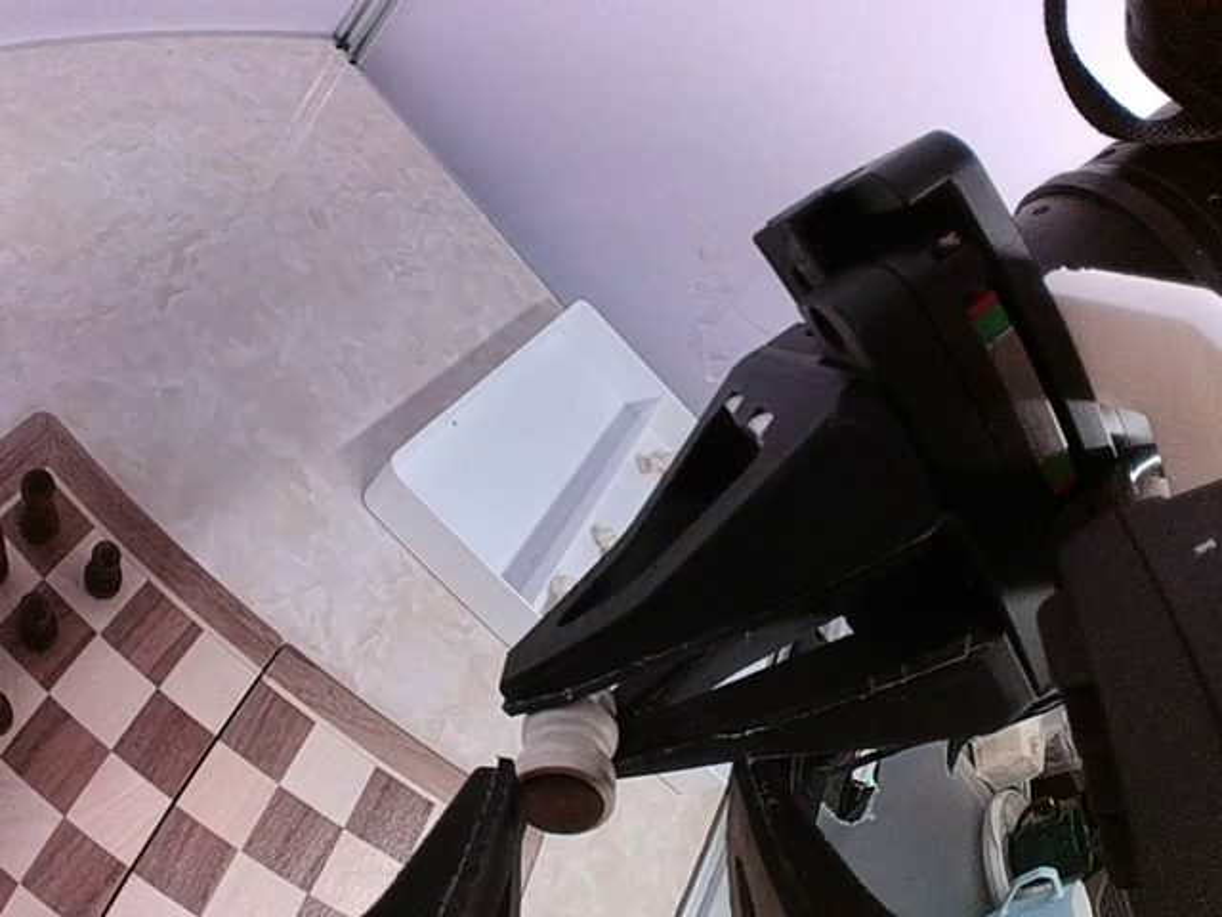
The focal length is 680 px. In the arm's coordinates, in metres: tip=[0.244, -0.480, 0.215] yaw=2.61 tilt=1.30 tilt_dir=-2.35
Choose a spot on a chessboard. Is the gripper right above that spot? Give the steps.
Chessboard: pixel (193, 772)
Spot straight below the gripper: (615, 795)
Offset right in the picture ≈ -0.041 m
Offset up in the picture ≈ 0.024 m
Picture right, in the arm's axes = (cos(yaw), sin(yaw)) = (cos(2.61), sin(2.61)) = (-0.862, 0.507)
Picture up, in the arm's axes = (-sin(yaw), cos(yaw)) = (-0.507, -0.862)
Move = offset right × picture right + offset up × picture up = -0.041 × (-0.862, 0.507) + 0.024 × (-0.507, -0.862) = (0.023, -0.041) m
Target = tip + move = (0.244, -0.480) + (0.023, -0.041) = (0.267, -0.521) m
Length of the move = √(0.023² + (-0.041)²) = 0.047 m
Lined up (within 0.02 m)? 0.047 ≥ 0.02, so no
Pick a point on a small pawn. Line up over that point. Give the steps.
Small pawn: pixel (104, 572)
Spot straight below the gripper: (615, 795)
Offset right in the picture ≈ -0.095 m
Offset up in the picture ≈ 0.072 m
Picture right, in the arm's axes = (cos(yaw), sin(yaw)) = (cos(2.61), sin(2.61)) = (-0.862, 0.507)
Picture up, in the arm's axes = (-sin(yaw), cos(yaw)) = (-0.507, -0.862)
Move = offset right × picture right + offset up × picture up = -0.095 × (-0.862, 0.507) + 0.072 × (-0.507, -0.862) = (0.045, -0.110) m
Target = tip + move = (0.244, -0.480) + (0.045, -0.110) = (0.289, -0.590) m
Length of the move = √(0.045² + (-0.110)²) = 0.119 m
Already lined up (within 0.02 m)? 0.119 ≥ 0.02, so no
